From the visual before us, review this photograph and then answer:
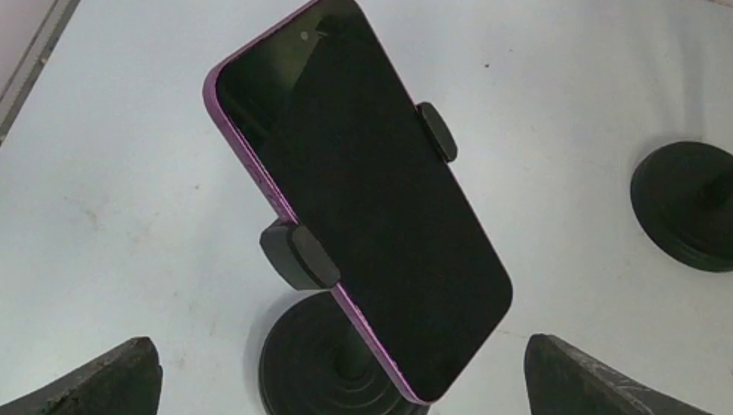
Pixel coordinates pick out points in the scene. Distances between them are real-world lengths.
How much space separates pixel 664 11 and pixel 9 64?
587 millimetres

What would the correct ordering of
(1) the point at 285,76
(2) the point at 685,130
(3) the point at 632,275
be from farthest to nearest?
(2) the point at 685,130 → (3) the point at 632,275 → (1) the point at 285,76

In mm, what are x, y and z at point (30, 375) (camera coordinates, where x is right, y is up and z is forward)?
(-207, -103, 383)

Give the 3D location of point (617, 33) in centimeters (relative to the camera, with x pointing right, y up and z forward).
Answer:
(22.9, 15.7, 61.5)

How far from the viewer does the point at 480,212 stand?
0.49 m

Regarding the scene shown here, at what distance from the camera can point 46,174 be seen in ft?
1.49

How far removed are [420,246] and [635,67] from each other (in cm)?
43.6

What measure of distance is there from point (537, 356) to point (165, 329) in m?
0.32

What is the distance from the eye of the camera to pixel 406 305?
24.0cm

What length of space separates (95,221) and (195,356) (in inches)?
4.78

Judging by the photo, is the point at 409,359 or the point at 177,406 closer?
the point at 409,359

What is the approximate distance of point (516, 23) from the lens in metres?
0.60

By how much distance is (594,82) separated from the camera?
0.58 meters

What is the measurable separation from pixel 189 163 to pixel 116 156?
0.171ft

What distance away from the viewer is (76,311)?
40.8cm

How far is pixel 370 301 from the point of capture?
23.0 cm

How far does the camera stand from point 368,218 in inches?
9.17

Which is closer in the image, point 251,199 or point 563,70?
point 251,199

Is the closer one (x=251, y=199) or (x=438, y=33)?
(x=251, y=199)

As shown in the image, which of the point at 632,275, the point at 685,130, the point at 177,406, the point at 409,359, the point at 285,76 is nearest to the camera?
the point at 285,76

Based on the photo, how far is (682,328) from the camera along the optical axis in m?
0.47

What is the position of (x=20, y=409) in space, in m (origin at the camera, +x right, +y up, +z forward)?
(-0.054, -0.031, 0.096)

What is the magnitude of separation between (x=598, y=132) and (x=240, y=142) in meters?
0.42
